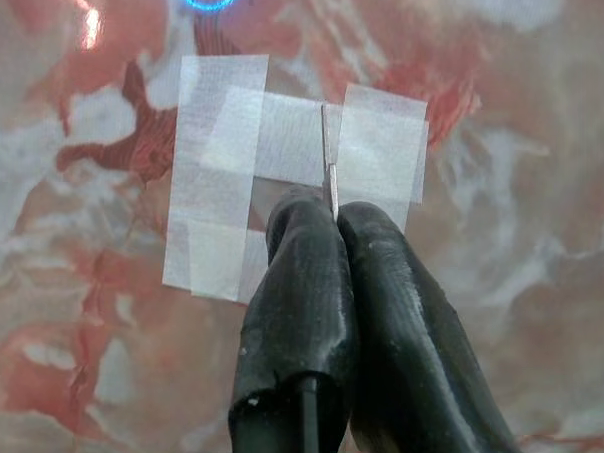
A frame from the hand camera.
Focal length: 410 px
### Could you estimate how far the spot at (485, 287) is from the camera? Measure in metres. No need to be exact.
0.18m.

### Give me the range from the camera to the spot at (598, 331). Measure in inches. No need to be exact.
8in or so.

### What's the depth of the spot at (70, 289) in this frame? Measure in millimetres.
Roughly 176mm from the viewpoint.

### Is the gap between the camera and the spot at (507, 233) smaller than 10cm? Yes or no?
no

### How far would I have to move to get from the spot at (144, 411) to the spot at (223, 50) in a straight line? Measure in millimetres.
Roughly 167mm in a straight line.

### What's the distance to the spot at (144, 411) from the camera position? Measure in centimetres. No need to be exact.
About 19cm from the camera.

